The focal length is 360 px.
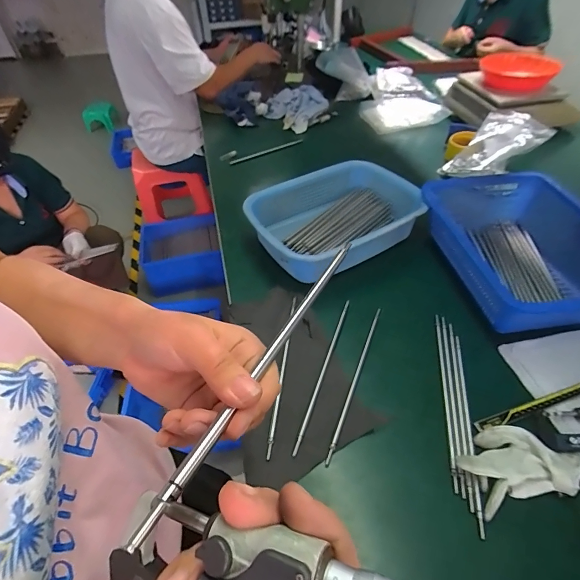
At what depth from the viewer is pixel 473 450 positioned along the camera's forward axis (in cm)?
45.2

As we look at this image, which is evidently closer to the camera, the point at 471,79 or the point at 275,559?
the point at 275,559

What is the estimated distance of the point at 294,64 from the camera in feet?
4.71

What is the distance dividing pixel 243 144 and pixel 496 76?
737 millimetres

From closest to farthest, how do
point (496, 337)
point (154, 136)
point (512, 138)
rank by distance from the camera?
point (496, 337) → point (512, 138) → point (154, 136)

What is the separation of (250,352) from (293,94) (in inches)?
46.09

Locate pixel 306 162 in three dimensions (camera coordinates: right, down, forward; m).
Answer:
(0.054, -0.405, 1.132)

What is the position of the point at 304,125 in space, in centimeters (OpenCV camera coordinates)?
(4.3, -50.1, 108.8)

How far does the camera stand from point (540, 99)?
0.93 meters

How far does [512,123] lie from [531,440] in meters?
0.75

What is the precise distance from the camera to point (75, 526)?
0.765 feet

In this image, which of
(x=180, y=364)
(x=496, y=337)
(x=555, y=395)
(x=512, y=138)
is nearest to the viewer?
(x=180, y=364)

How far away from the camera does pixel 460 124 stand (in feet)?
3.17

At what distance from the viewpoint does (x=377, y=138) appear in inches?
43.66

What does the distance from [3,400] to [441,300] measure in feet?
1.98

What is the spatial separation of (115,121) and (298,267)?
7.809ft

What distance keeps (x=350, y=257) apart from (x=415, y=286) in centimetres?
13.3

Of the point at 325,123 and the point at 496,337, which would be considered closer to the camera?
the point at 496,337

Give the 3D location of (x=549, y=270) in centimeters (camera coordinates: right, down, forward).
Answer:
(47.6, -3.5, 65.3)

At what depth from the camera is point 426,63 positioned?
4.276 ft

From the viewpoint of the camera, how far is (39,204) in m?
1.20

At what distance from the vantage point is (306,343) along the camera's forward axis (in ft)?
1.92

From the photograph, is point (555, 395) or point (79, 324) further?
point (555, 395)
